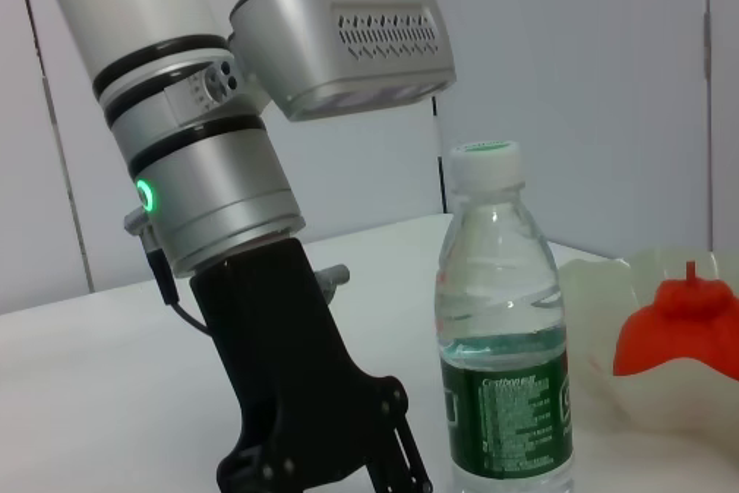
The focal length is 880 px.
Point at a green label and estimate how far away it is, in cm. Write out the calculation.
Location: (508, 417)
Opposite edges: (448, 421), (569, 413)
Size in the image = √((569 - 448)² + (421 - 413)²) = 121 px
Actual size ≈ 5.7 cm
Distance from the camera = focal length × actual size / size in the image = 880 × 5.7 / 121 = 41.5 cm
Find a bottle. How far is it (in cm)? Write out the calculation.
Location: (499, 297)
Opposite edges: (439, 340), (563, 328)
Size in the image = √((563 - 439)² + (340 - 328)²) = 125 px
Actual size ≈ 5.8 cm
Distance from the camera = focal length × actual size / size in the image = 880 × 5.8 / 125 = 40.8 cm
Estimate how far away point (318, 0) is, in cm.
31.6
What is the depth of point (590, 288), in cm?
60.4
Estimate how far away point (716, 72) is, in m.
0.662
